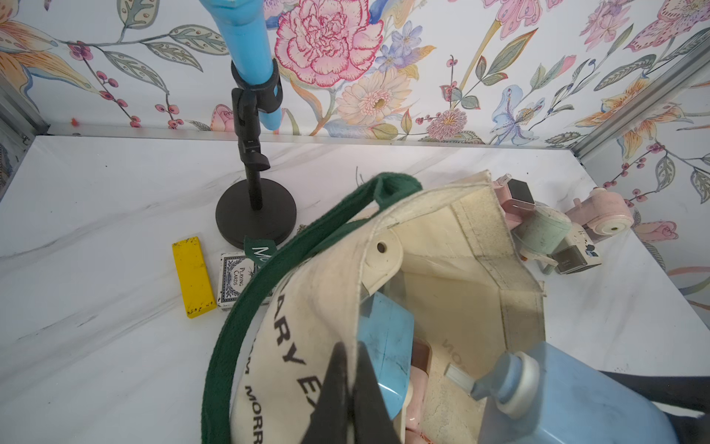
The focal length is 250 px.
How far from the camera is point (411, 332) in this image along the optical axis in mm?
232

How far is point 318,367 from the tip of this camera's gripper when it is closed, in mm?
14

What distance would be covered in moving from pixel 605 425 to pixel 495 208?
11.9cm

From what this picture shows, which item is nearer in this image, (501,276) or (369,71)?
(501,276)

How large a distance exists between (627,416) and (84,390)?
419mm

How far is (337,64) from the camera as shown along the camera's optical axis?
0.39m

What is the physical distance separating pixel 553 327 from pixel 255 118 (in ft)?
1.65

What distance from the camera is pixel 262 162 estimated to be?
24.8 centimetres

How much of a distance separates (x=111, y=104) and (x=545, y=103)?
0.81m

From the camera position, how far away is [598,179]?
0.68m

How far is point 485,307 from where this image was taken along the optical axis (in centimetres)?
22.9

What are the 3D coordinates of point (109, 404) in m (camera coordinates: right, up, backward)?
(-0.234, -0.170, -0.240)

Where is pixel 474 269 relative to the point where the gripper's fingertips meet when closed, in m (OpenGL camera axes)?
(0.108, 0.007, -0.125)

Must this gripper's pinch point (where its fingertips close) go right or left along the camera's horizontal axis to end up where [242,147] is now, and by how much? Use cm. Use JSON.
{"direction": "left", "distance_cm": 10.8}

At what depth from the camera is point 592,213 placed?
0.47 metres

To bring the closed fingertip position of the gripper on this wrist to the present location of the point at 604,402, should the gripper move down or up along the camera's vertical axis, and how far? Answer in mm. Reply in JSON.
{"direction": "down", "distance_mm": 39}

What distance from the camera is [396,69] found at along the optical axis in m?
0.41

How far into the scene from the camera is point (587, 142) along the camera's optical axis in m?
0.68

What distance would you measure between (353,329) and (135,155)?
45.2cm

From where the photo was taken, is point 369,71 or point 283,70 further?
point 369,71

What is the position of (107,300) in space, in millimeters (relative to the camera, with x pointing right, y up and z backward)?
(-276, -89, -280)

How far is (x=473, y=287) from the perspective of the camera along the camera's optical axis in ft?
0.76

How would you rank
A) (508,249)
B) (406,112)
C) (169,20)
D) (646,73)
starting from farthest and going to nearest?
(646,73)
(406,112)
(169,20)
(508,249)

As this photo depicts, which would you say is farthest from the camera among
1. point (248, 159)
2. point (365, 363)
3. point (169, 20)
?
point (169, 20)

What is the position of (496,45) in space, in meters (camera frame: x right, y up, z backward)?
(0.242, 0.268, -0.416)

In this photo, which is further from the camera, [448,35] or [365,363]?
[448,35]

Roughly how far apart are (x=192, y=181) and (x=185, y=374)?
0.24 meters
